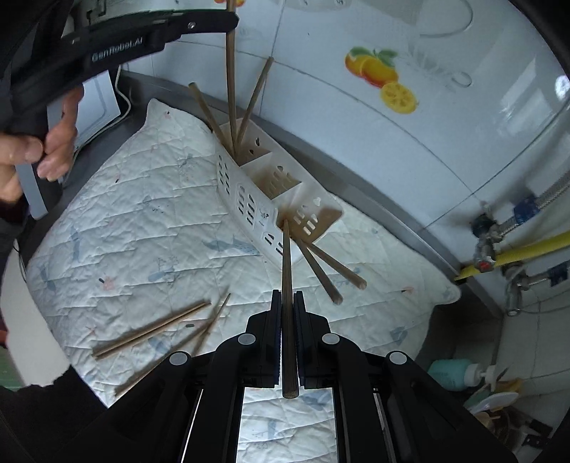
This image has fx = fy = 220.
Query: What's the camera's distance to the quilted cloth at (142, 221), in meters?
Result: 0.327
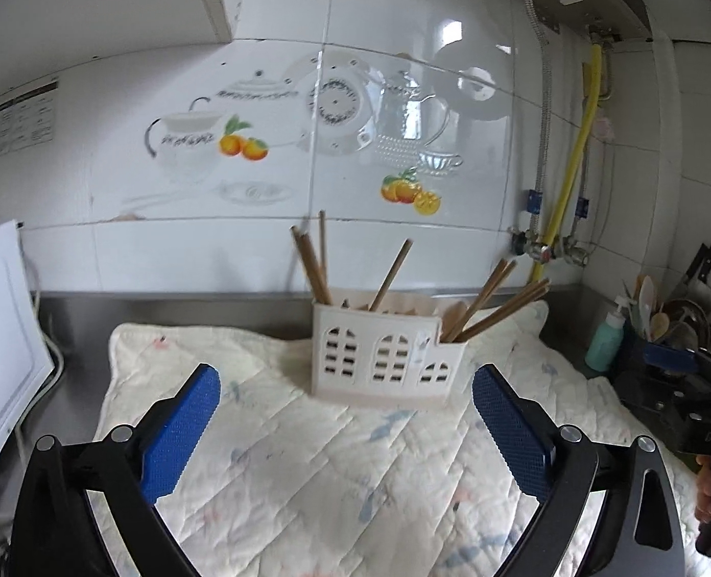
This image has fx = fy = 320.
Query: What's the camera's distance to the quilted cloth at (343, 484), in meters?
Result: 0.281
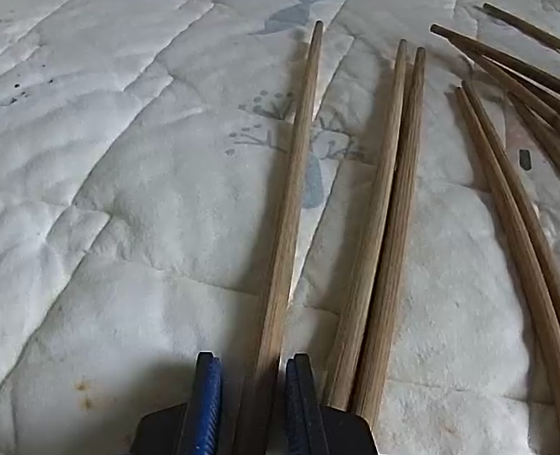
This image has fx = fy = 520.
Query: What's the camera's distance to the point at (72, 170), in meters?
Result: 0.166
